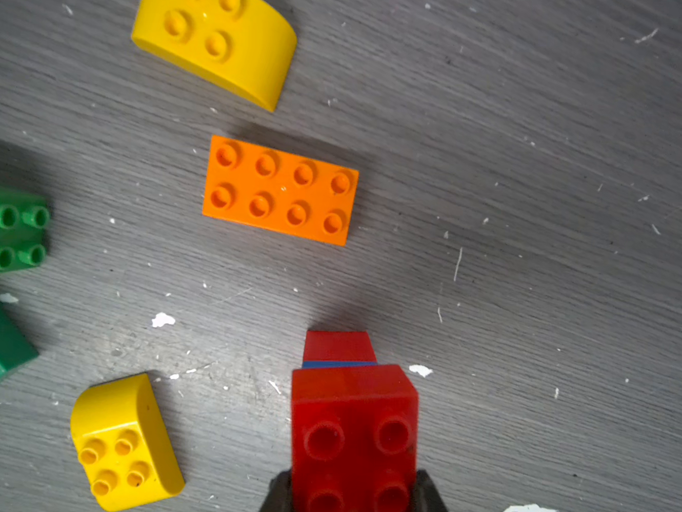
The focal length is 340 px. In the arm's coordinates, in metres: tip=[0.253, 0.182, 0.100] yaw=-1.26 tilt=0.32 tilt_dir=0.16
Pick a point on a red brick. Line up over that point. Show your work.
Red brick: at (353, 406)
Where the gripper would land: (358, 488)
Error right in the picture ≈ -0.002 m
Error up in the picture ≈ 0.028 m
Picture right, in the arm's axes = (cos(yaw), sin(yaw)) = (cos(-1.26), sin(-1.26)) = (0.306, -0.952)
Picture up, in the arm's axes = (-sin(yaw), cos(yaw)) = (0.952, 0.306)
Move = error right * picture right + error up * picture up = -0.002 * (0.306, -0.952) + 0.028 * (0.952, 0.306) = (0.026, 0.010) m
Target = tip + move = (0.253, 0.182) + (0.026, 0.010) = (0.279, 0.192) m
Distance to move = sqrt(0.026^2 + 0.010^2) = 0.028 m
Lined up already (within 0.02 m)? 0.028 >= 0.02, so no
